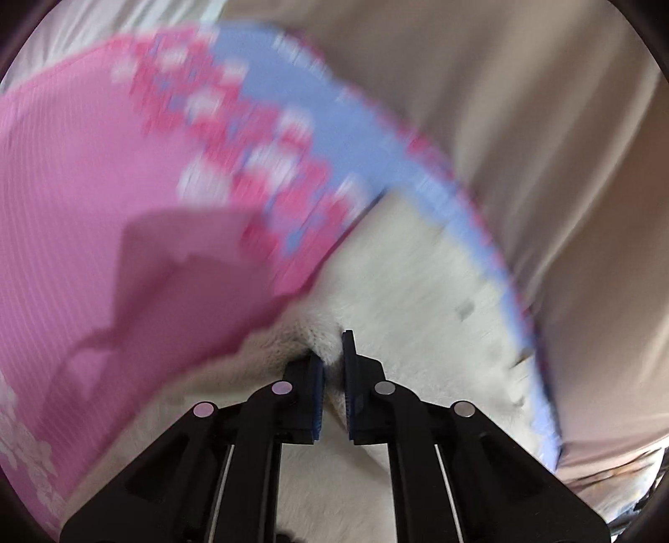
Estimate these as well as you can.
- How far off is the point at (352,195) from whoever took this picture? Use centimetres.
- 20.6 centimetres
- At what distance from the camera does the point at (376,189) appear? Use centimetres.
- 22.7 centimetres
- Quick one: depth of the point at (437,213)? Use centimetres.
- 26.3 centimetres
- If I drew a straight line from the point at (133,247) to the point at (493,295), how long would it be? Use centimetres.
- 35.1 centimetres
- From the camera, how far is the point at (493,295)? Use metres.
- 0.276 metres
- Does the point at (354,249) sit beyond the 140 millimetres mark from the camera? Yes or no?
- Yes
